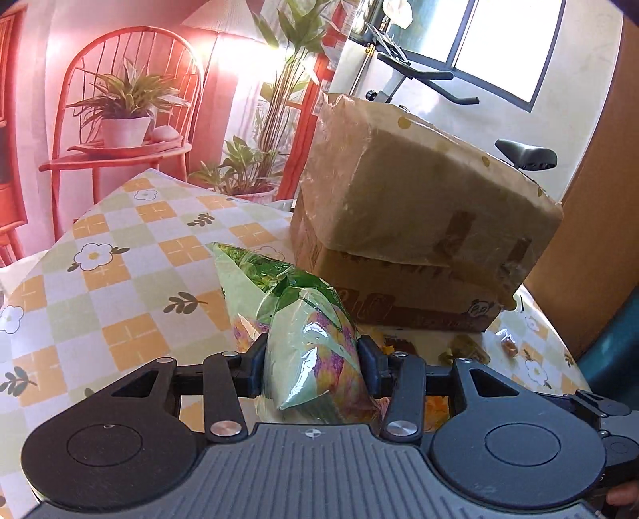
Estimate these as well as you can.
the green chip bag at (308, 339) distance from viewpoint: 11.4 cm.
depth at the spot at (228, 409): 6.8 cm.
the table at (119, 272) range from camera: 30.1 cm.
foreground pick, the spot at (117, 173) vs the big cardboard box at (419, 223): The big cardboard box at (419, 223).
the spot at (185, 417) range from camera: 20.9 cm.
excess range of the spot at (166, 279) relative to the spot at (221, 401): 24.7 cm.
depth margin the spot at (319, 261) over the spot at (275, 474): 24.7 cm.
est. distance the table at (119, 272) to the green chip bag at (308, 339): 29.6 cm.
